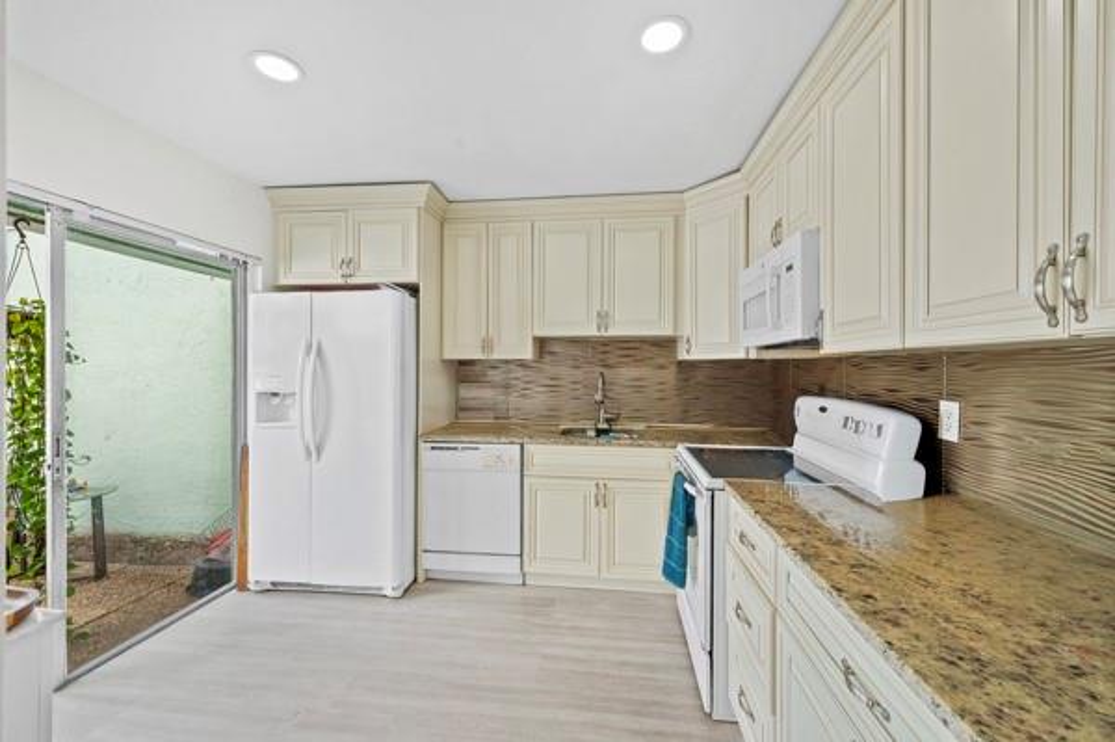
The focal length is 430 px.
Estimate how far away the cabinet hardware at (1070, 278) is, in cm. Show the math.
Edge pixels: (1079, 233), (1077, 323)
True size: about 15.3 cm
Size in the image = sqrt((1079 - 1077)^2 + (323 - 233)^2) = 90 px
Distance from the camera = focal length * true size / size in the image = 430 * 15.3 / 90 = 73.1 cm
